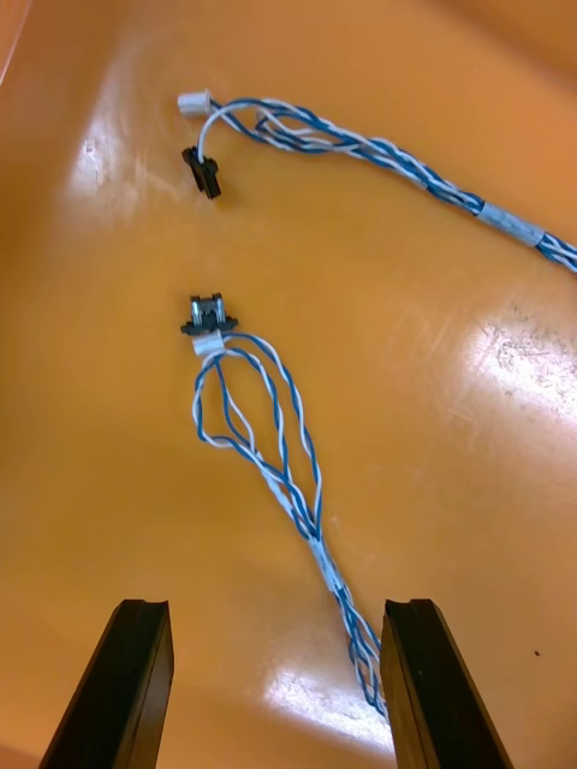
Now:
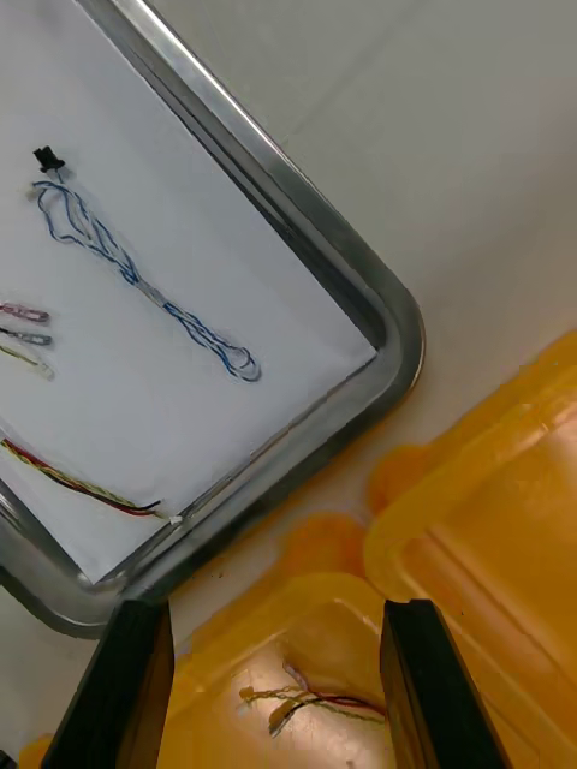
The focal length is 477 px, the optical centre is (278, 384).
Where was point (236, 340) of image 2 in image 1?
out of view
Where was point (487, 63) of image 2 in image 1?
out of view
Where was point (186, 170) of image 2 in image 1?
out of view
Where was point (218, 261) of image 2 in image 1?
out of view
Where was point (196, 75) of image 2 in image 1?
out of view
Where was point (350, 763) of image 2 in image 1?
out of view
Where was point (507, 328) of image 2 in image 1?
out of view
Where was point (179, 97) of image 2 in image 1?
out of view
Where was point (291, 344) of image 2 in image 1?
out of view
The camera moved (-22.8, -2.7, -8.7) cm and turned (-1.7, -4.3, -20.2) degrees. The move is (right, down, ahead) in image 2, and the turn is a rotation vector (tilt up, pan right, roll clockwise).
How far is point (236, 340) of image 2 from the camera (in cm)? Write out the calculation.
Same point in image 1: out of view, so can't triangulate
Depth ≈ 24.4 cm
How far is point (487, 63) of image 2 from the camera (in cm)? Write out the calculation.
Same point in image 1: out of view, so can't triangulate
Depth ≈ 21.0 cm
